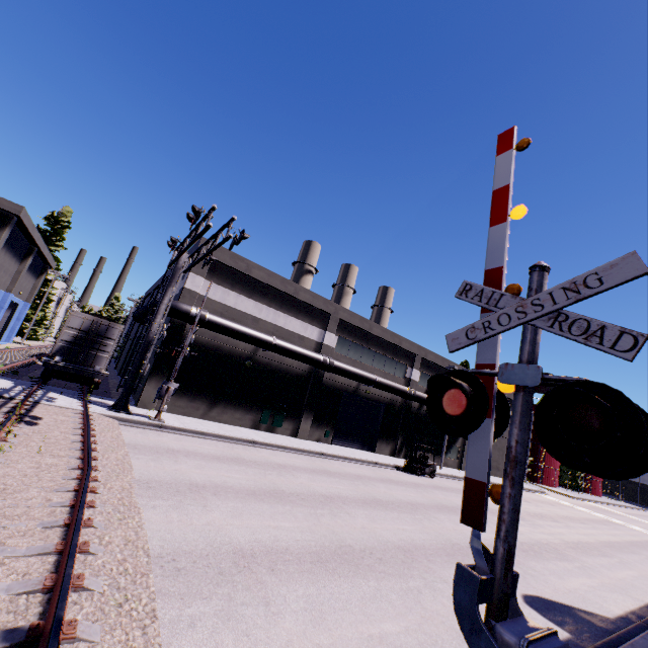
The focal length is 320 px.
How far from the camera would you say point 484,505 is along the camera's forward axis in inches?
130

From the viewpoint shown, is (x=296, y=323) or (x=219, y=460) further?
(x=296, y=323)

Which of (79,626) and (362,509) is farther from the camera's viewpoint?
(362,509)

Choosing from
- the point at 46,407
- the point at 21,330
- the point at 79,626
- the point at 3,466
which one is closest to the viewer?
the point at 79,626

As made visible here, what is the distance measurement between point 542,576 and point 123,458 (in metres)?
13.6

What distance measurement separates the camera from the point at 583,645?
674 cm

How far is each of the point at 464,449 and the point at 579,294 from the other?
38306 millimetres

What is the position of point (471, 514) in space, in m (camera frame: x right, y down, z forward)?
(1.53, 1.98, 3.37)

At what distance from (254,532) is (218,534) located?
95cm

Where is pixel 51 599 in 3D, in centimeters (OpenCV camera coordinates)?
(-335, 338, 397)

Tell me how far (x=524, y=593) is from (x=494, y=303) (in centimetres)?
924

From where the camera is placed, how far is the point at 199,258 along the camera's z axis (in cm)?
1488

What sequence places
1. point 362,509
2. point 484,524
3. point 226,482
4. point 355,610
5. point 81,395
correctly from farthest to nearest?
point 81,395 > point 362,509 > point 226,482 > point 355,610 > point 484,524

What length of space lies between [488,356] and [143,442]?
13224 millimetres

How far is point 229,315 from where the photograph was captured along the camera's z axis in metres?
21.8

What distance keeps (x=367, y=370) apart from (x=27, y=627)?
2617 centimetres

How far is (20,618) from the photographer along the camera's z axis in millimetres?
3621

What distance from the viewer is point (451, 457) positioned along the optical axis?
35.3 m

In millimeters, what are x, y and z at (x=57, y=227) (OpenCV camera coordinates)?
(-36514, -13234, 44344)

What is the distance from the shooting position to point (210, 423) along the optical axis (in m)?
19.8

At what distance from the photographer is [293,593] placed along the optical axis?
226 inches

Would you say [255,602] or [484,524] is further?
[255,602]

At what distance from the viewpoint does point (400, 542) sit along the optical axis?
9695 mm
